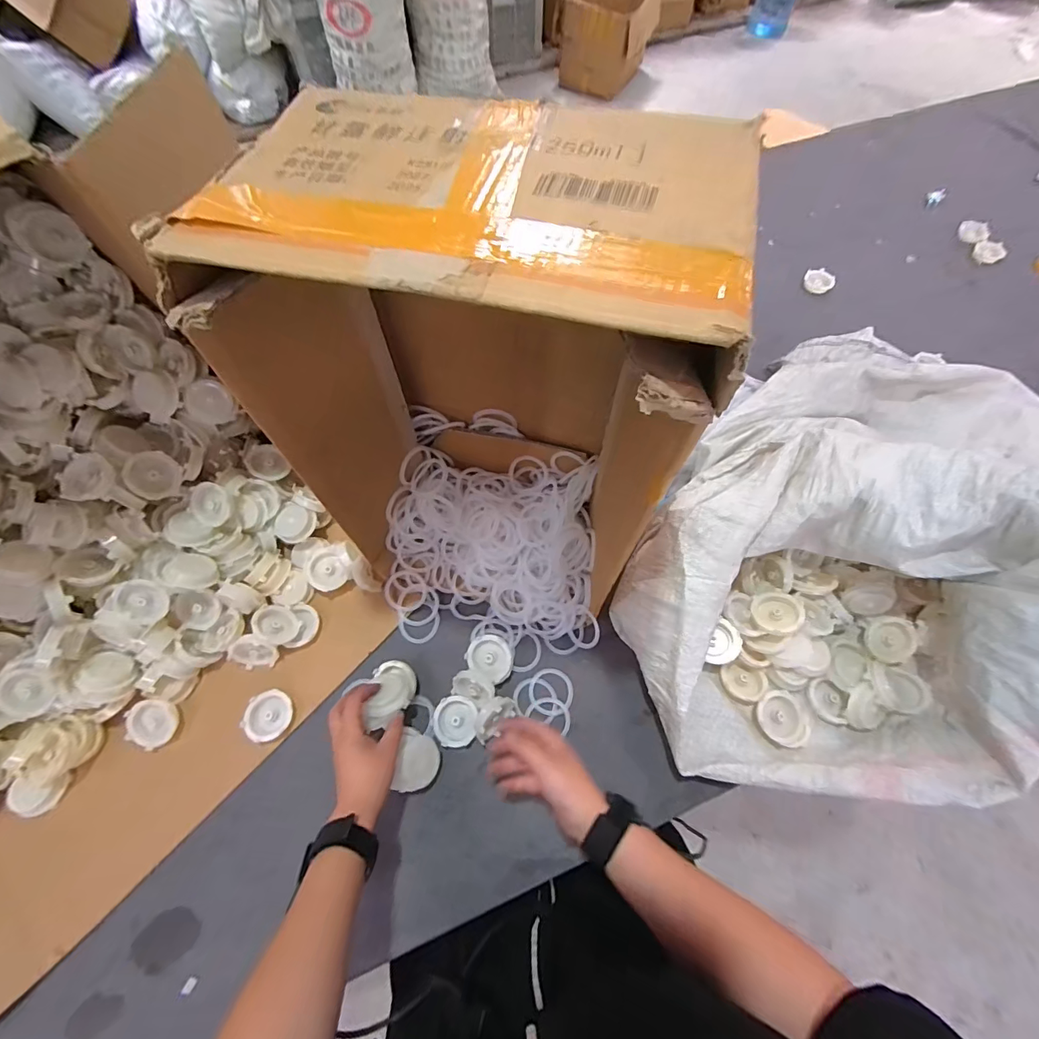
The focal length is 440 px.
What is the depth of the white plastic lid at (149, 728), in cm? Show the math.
Edge pixels: (124, 725), (179, 725)
Real span ≈ 6.9 cm
Span in the image = 179 − 124 = 55 px
Depth = focal length × real span ÷ span in the image = 440 × 6.9 ÷ 55 = 55.2 cm
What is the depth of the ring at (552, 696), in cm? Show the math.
Edge pixels: (549, 668), (549, 716)
Real span ≈ 6.2 cm
Span in the image = 716 − 668 = 48 px
Depth = focal length × real span ÷ span in the image = 440 × 6.2 ÷ 48 = 56.8 cm
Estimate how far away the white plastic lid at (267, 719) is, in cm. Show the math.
Edge pixels: (268, 690), (268, 743)
Real span ≈ 6.8 cm
Span in the image = 743 − 690 = 53 px
Depth = focal length × real span ÷ span in the image = 440 × 6.8 ÷ 53 = 56.5 cm
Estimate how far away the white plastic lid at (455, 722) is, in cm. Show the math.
Edge pixels: (455, 695), (455, 749)
Real span ≈ 6.8 cm
Span in the image = 749 − 695 = 54 px
Depth = focal length × real span ÷ span in the image = 440 × 6.8 ÷ 54 = 55.4 cm
